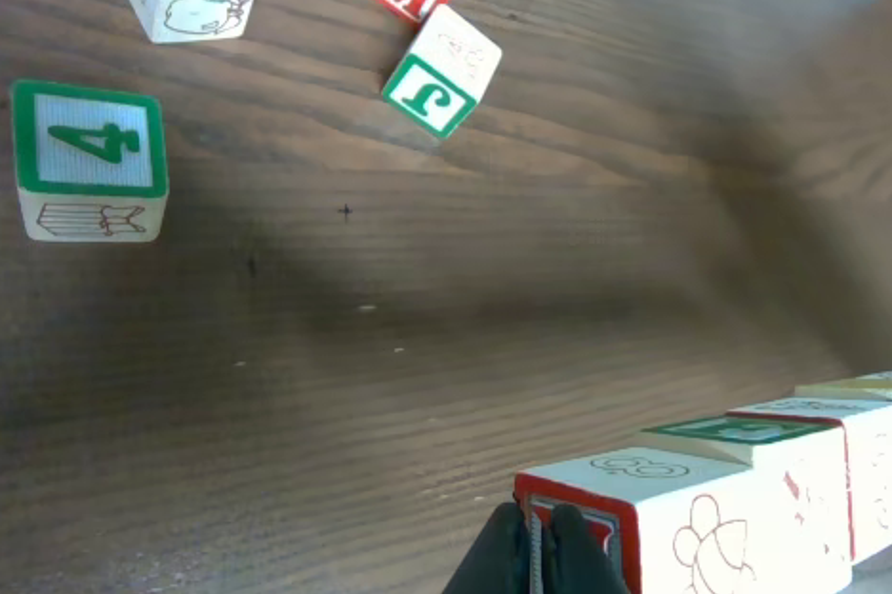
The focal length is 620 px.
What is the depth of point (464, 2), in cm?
27.6
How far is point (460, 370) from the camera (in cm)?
22.6
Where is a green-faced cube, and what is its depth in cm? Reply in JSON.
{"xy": [88, 132], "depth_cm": 14.8}
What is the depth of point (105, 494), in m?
0.156
